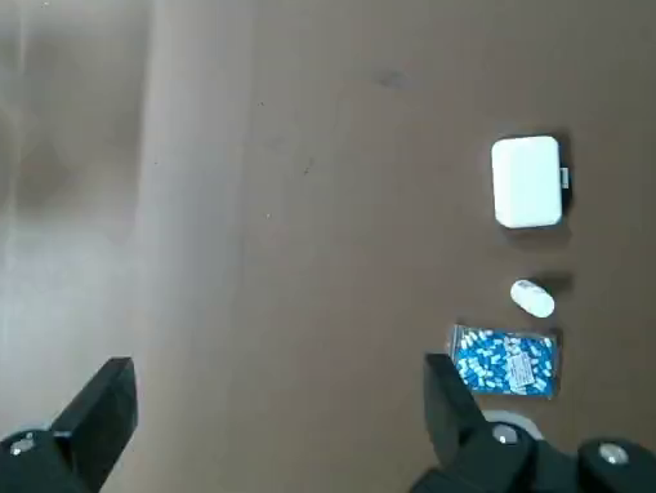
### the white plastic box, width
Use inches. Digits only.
3.0

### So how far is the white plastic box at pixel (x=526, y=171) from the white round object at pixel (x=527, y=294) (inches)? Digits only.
6.0

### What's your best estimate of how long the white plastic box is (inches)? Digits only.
4.2

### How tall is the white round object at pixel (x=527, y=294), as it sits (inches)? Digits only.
2.2

